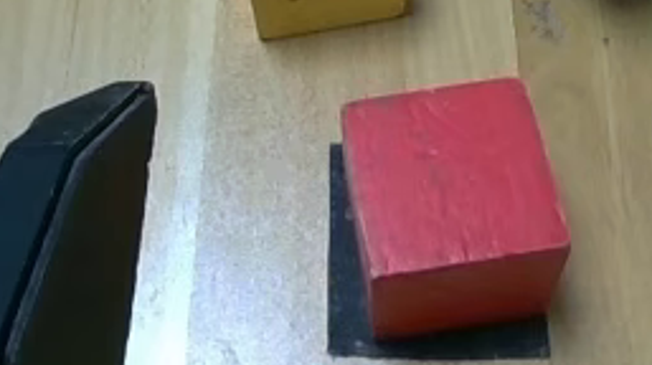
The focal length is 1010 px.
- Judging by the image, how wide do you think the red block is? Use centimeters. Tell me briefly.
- 4.0cm wide.
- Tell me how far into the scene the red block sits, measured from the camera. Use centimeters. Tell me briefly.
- 19.6cm, roughly.
